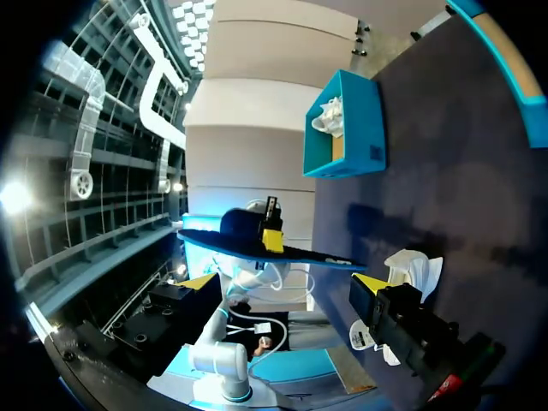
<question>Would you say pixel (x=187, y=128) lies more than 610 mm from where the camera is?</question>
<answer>Yes</answer>
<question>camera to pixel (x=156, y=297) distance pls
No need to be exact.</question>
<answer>Approximately 62 mm.</answer>
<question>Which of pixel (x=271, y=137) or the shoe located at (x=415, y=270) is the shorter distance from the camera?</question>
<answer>The shoe located at (x=415, y=270) is closer.</answer>
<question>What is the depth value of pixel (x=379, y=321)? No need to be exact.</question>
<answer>Depth: 66 mm.</answer>
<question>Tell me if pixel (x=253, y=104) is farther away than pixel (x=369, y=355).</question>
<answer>Yes</answer>
